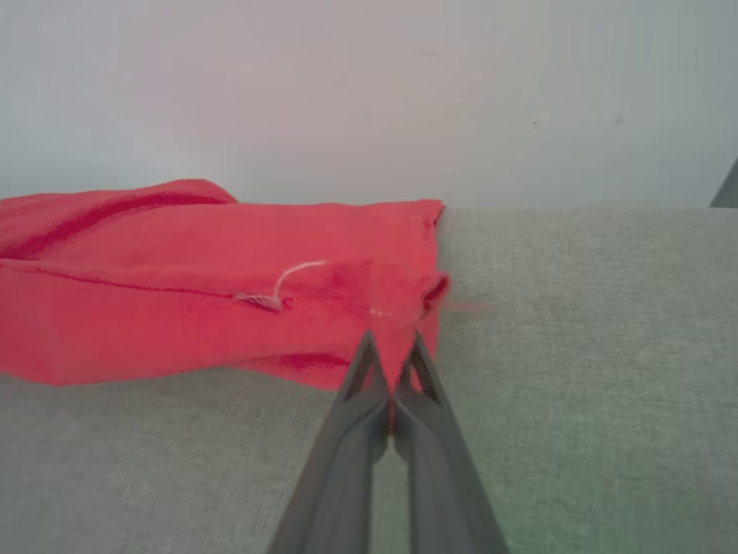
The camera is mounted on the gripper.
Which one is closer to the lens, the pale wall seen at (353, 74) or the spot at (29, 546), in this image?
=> spot at (29, 546)
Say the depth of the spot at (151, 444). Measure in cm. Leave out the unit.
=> 18.5
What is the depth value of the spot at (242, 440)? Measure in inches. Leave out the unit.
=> 7.0
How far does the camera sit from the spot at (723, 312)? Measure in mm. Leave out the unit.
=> 174
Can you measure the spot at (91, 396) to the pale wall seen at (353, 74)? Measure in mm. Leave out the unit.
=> 306
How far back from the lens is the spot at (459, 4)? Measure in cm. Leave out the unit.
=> 29.5
